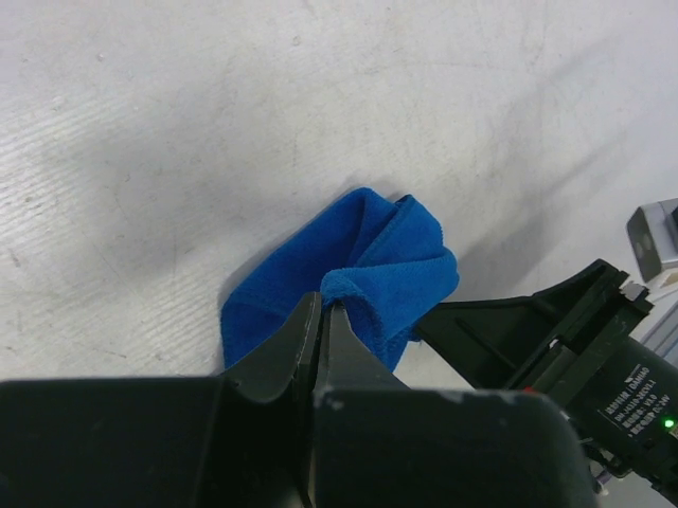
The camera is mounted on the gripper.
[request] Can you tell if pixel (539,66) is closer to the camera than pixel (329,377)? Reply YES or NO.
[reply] NO
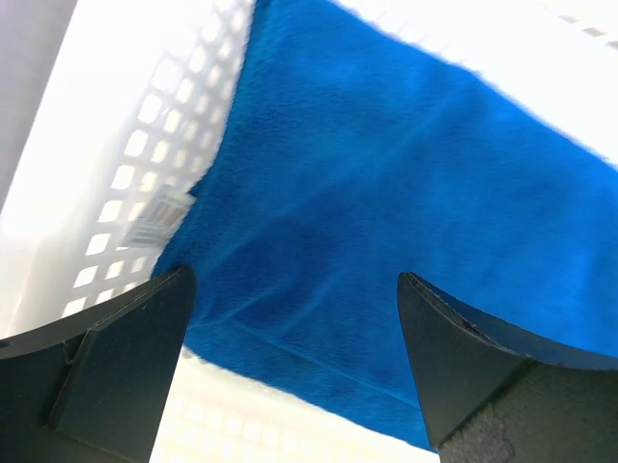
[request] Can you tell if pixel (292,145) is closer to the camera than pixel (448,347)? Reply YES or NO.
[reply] NO
